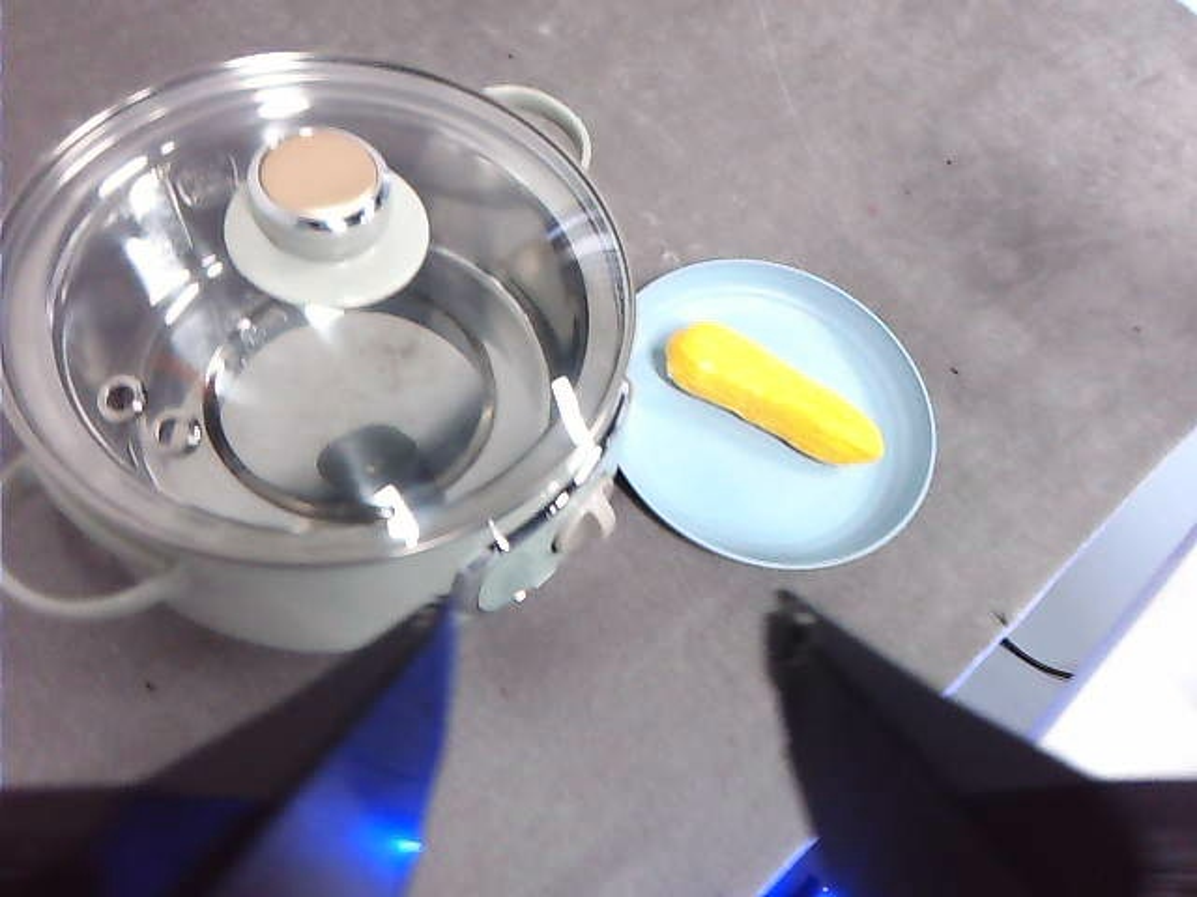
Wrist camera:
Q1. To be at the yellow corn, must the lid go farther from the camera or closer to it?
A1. farther

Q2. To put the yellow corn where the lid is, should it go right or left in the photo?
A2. left

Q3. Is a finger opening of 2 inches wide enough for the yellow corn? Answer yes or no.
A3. yes

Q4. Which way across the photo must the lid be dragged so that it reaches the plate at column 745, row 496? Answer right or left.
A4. right

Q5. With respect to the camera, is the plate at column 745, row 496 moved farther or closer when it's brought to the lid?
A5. closer

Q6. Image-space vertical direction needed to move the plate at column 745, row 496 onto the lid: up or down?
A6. up

